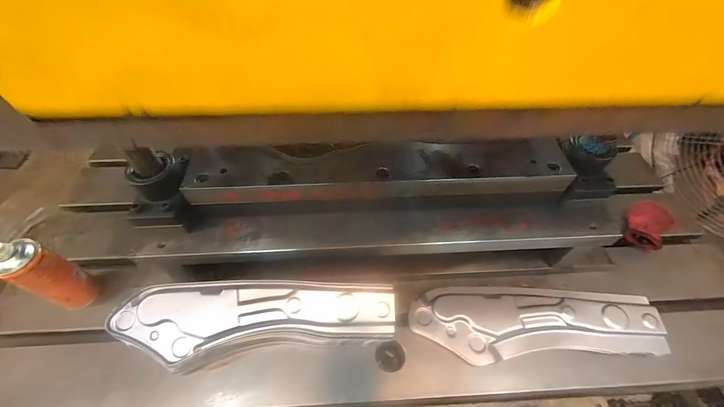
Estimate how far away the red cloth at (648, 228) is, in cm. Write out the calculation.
Opposite edges: (625, 225), (673, 225)
True size ≈ 10.5 cm
Size in the image = 673 - 625 = 48 px
Focal length ≈ 310 px
Depth = focal length · true size / size in the image = 310 · 10.5 / 48 = 67.8 cm
